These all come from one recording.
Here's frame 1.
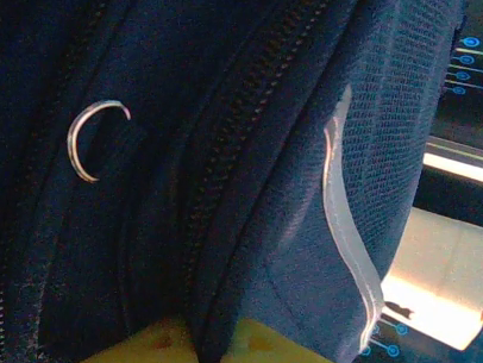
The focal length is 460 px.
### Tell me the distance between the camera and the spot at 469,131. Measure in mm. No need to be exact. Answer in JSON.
{"value_mm": 783}

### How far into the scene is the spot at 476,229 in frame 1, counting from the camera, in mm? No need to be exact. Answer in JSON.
{"value_mm": 598}

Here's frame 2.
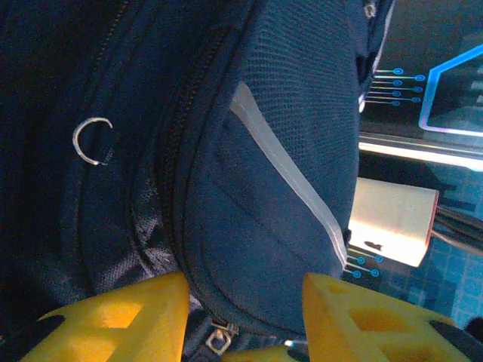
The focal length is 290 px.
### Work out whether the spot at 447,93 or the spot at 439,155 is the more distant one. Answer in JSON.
{"value": "spot at 439,155"}

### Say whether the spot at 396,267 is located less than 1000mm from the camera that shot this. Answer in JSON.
{"value": true}

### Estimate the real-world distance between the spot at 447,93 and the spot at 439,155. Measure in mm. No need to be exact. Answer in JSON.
{"value_mm": 218}

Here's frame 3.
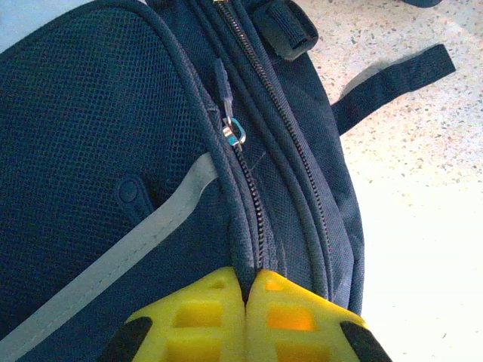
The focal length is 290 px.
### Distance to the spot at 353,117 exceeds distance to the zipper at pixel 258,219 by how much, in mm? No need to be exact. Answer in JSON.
{"value_mm": 132}

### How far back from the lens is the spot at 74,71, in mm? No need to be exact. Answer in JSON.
{"value_mm": 119}

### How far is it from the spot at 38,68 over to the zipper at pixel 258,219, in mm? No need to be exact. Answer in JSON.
{"value_mm": 110}

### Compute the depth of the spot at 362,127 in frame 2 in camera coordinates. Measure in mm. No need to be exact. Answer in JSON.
{"value_mm": 823}

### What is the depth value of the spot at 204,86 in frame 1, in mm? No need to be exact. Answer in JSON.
{"value_mm": 84}

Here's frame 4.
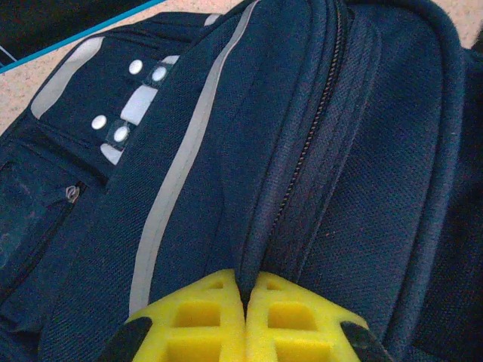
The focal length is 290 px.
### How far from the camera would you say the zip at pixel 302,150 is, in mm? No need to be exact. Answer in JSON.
{"value_mm": 86}

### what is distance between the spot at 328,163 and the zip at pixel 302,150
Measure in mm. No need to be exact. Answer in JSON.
{"value_mm": 9}

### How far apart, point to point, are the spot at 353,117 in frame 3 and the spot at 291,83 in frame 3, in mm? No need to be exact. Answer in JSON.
{"value_mm": 83}

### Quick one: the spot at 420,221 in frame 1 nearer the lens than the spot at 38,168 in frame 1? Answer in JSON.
{"value": false}

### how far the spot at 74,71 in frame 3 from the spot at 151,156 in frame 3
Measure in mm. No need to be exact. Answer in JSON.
{"value_mm": 50}

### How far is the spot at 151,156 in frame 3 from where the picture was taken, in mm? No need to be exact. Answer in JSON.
{"value_mm": 111}

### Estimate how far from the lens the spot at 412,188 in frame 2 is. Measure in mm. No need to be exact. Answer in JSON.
{"value_mm": 572}

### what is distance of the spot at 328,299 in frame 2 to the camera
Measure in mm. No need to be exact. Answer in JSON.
{"value_mm": 72}

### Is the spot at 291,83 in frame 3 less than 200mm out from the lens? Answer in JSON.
{"value": true}

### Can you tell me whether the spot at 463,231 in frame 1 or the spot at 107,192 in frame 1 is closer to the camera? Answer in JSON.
{"value": "spot at 107,192 in frame 1"}

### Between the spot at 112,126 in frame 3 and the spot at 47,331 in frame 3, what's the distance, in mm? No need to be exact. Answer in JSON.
{"value_mm": 77}

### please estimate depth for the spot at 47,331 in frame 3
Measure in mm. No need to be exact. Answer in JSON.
{"value_mm": 99}

